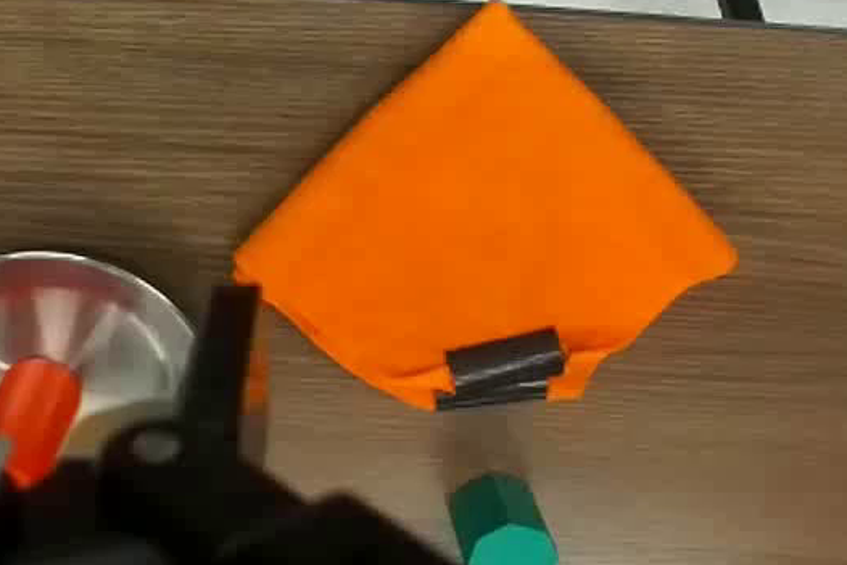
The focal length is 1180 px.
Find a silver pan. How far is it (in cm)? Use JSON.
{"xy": [36, 314], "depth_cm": 47.4}
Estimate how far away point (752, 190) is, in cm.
48.4
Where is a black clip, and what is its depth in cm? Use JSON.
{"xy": [504, 361], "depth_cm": 47.4}
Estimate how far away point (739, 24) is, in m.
0.466
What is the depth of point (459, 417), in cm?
51.3
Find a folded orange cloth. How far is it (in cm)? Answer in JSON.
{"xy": [483, 197], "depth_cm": 45.9}
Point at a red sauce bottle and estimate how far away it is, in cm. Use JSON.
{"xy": [36, 408], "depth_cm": 45.3}
